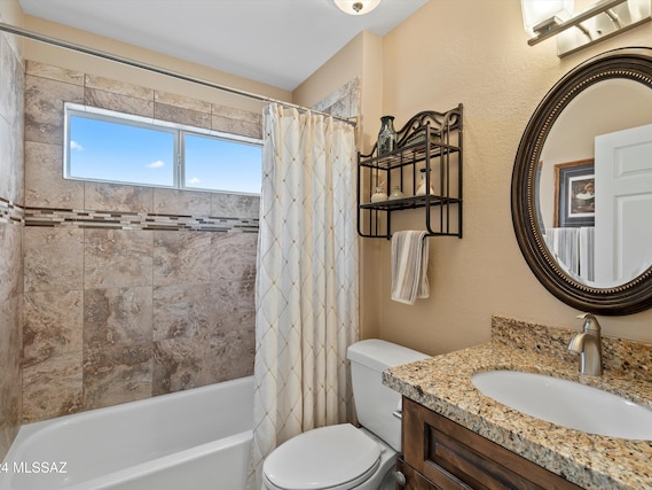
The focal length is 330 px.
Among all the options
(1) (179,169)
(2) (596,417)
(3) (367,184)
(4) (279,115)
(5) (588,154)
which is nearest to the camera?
(2) (596,417)

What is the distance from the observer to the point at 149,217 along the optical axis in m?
2.11

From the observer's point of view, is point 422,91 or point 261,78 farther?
point 261,78

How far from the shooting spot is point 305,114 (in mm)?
1718

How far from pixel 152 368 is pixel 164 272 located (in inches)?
24.3

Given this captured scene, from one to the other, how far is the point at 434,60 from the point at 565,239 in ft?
3.52

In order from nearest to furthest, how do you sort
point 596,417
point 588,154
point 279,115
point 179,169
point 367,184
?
point 596,417 → point 588,154 → point 279,115 → point 367,184 → point 179,169

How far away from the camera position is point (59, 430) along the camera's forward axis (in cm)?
173

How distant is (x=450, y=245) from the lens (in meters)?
1.52

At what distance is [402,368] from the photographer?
102 cm

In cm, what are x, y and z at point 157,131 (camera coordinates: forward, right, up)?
(230, -117, 79)

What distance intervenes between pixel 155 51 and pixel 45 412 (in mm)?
2251

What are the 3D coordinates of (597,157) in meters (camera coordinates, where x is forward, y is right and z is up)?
(1.02, 0.87, 0.28)

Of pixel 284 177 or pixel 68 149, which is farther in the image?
pixel 68 149

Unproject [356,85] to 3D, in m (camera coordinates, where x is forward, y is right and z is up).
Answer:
(1.93, 0.19, 0.95)

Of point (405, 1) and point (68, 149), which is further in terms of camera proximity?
point (68, 149)

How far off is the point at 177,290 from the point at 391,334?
1.42 metres

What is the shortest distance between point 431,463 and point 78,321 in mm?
2001

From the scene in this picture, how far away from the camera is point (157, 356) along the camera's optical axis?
2.12 meters

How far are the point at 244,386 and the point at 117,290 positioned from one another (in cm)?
103

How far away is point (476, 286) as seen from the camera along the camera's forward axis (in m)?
1.41

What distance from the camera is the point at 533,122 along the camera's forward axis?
3.91ft

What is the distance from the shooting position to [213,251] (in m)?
2.32
